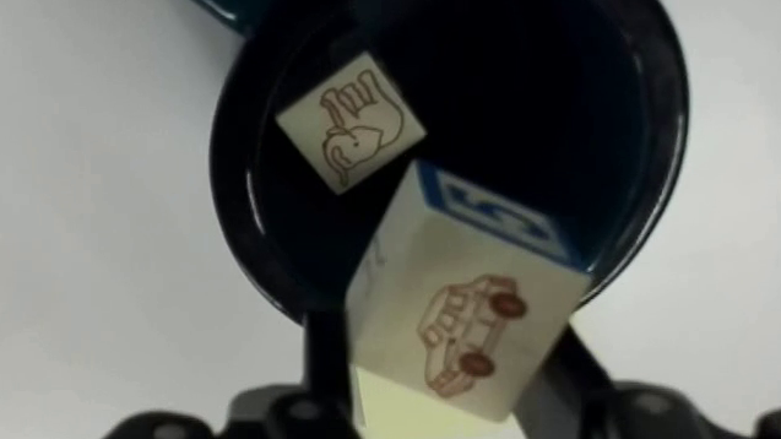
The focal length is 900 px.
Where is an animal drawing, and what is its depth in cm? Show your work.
Location: (352, 123)
Edges: (323, 149), (390, 95)
Size in the image = √((390 − 323)² + (149 − 95)²) = 86 px
Real size ≈ 2.2 cm
Distance from the camera = focal length × real size / size in the image = 900 × 2.2 / 86 = 23.0 cm
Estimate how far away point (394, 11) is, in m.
0.261
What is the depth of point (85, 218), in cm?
30.3
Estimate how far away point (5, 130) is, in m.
0.287
